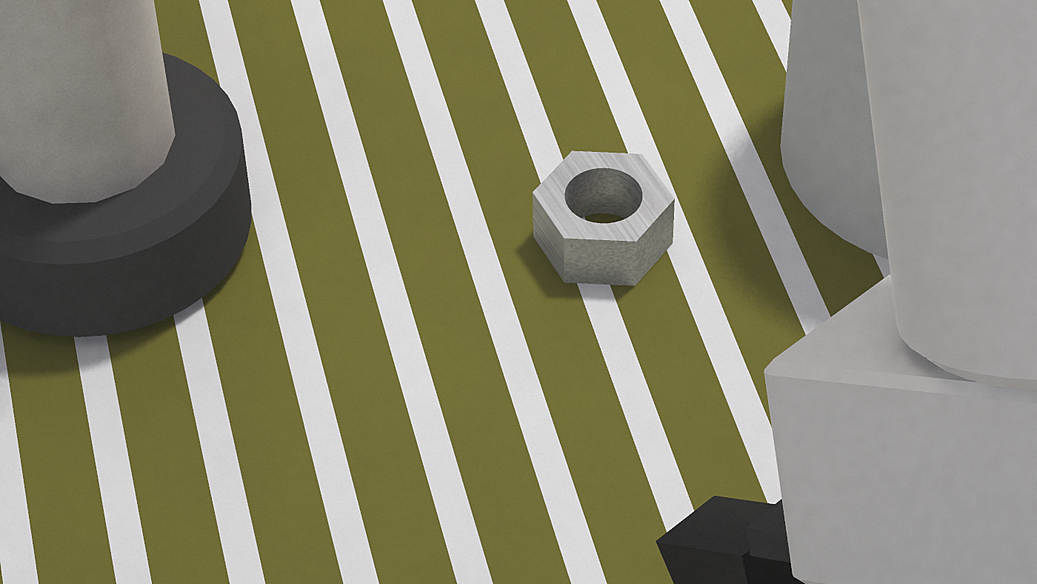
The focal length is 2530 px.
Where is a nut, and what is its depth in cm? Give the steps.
Pixel: (603, 193)
Endpoints: (533, 215), (674, 221)
Apparent span = sqrt((674 - 533)^2 + (221 - 215)^2) = 141 px
True span ≈ 3.7 cm
Distance from the camera = focal length * true span / apparent span = 2530 * 3.7 / 141 = 66.4 cm
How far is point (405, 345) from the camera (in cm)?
64.6
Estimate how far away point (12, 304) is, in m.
0.641
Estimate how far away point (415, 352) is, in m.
0.645
